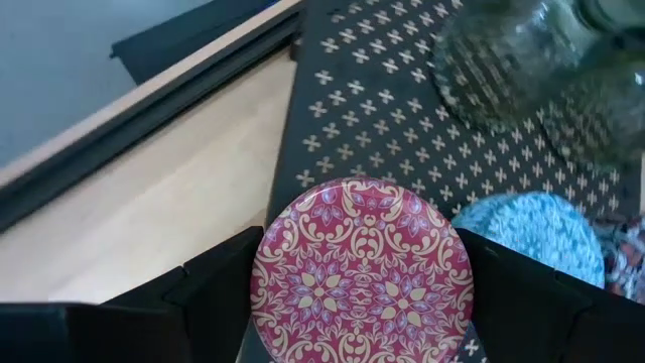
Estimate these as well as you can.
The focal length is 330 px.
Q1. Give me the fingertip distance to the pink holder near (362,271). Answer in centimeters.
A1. 2.5

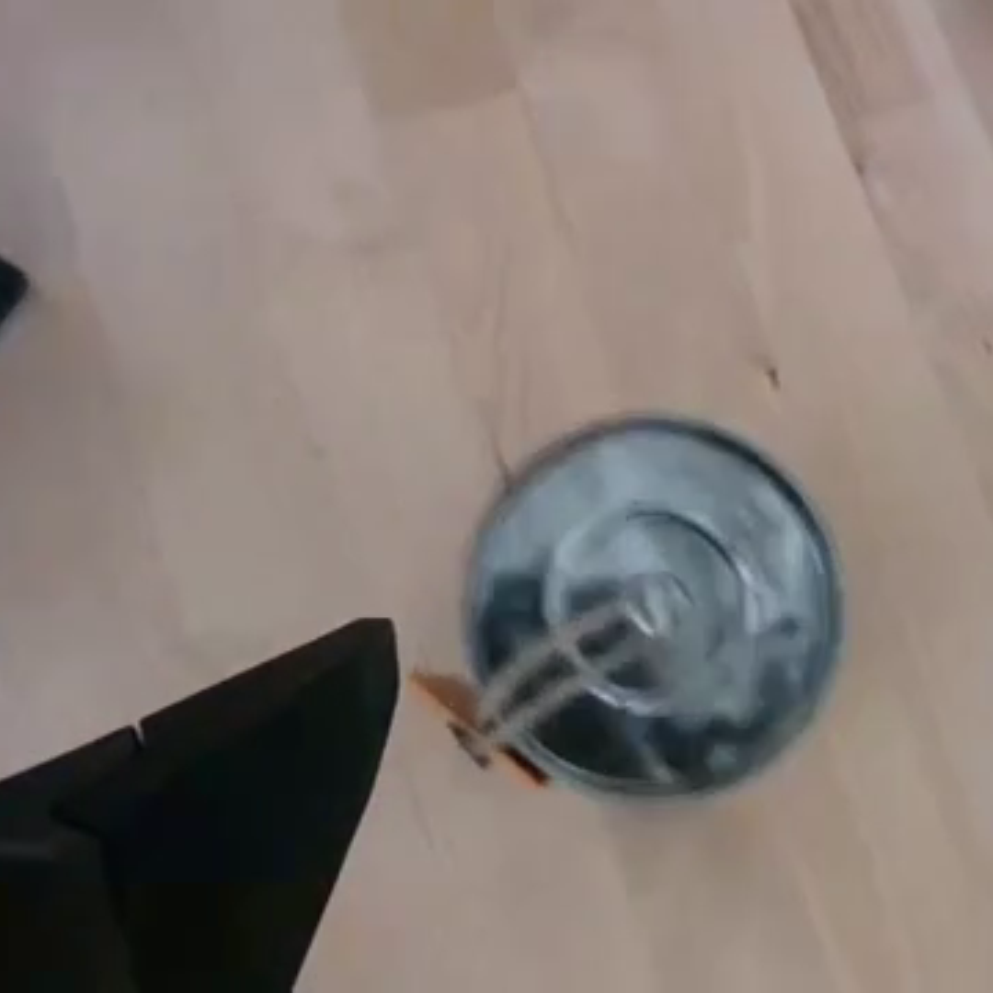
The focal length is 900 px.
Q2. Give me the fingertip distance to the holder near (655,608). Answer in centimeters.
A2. 6.5

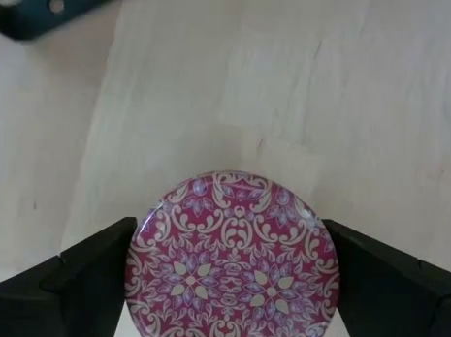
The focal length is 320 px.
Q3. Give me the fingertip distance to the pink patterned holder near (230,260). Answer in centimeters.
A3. 2.6

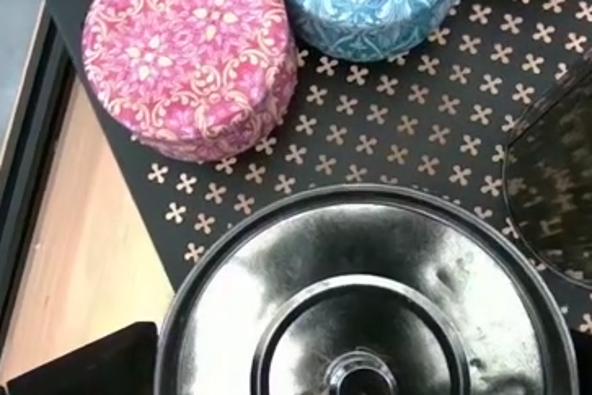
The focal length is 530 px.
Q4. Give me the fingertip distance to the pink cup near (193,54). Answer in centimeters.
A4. 9.6

